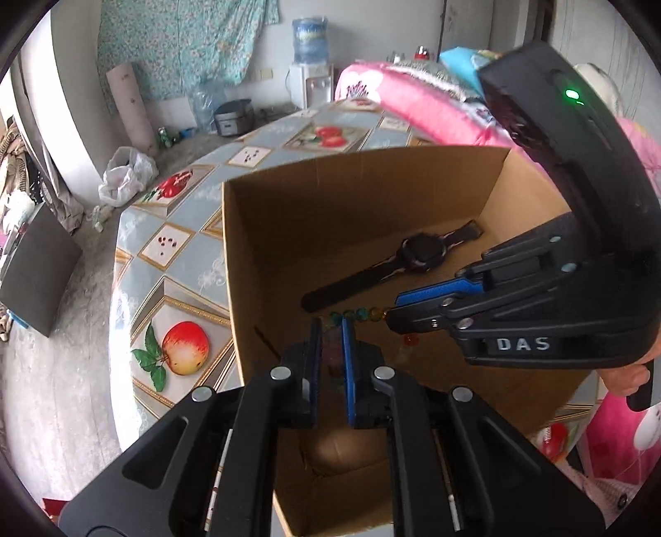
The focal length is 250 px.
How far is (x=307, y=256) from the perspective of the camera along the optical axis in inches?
10.16

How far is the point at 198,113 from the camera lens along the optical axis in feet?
4.564

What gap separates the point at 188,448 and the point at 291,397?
3.7 cm

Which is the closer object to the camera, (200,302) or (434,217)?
(200,302)

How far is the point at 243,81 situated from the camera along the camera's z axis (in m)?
1.473

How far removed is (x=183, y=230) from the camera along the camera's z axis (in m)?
0.290

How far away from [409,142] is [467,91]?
359 millimetres

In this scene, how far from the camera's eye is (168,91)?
4.012 feet

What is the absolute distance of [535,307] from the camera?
6.9cm

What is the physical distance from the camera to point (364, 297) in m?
0.236

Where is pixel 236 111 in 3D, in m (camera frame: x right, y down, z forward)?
(-0.589, -0.942, 1.283)

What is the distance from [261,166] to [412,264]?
273 millimetres

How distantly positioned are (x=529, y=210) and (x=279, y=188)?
25.5 cm

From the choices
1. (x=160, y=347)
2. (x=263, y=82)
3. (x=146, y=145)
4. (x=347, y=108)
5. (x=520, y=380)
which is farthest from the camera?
(x=263, y=82)

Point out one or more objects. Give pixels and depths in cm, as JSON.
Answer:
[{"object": "fruit-print tablecloth", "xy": [181, 264], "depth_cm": 26.0}, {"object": "open cardboard box", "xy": [264, 231], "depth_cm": 21.3}]

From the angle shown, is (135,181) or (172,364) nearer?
(172,364)

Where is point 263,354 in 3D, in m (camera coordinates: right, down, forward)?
(-0.042, 0.055, 0.144)

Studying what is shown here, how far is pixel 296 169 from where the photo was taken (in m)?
0.180
